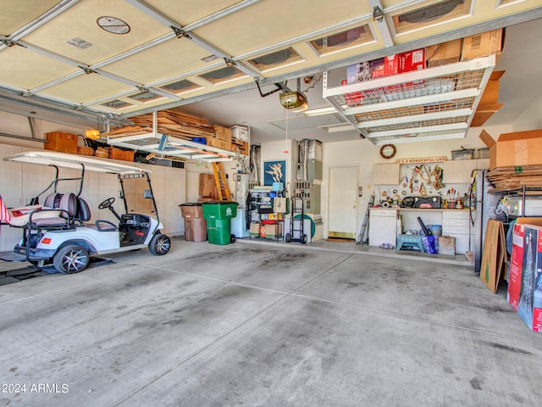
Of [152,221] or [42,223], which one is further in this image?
[152,221]

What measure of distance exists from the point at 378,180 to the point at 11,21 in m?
7.23

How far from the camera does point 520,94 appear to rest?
468cm

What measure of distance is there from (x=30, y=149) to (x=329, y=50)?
253 inches

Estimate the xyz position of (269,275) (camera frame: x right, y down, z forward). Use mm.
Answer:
(-20, 1152, 4355)

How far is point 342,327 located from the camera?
260 cm

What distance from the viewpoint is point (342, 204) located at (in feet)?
27.2

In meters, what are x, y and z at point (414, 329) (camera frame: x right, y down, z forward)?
(1.35, 1.18, 2.57)

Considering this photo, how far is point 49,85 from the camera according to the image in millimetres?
3395

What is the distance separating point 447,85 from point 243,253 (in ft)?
15.3

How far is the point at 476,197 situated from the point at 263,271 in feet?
12.7

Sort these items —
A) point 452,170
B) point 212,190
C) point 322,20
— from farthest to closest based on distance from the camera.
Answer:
point 212,190
point 452,170
point 322,20

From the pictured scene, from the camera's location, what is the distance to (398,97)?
3.28 m

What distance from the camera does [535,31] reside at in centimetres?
295

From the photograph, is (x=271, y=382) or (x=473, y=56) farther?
(x=473, y=56)

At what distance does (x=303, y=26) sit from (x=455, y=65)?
1.51 meters

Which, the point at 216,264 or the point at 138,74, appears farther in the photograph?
the point at 216,264

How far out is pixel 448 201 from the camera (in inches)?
265

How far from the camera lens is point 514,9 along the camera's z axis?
2018 millimetres

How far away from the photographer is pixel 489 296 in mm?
3521

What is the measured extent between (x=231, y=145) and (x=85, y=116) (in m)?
2.73

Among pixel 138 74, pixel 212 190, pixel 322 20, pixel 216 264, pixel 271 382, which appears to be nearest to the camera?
pixel 271 382

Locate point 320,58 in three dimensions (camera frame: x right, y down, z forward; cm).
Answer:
(50, -147, 277)
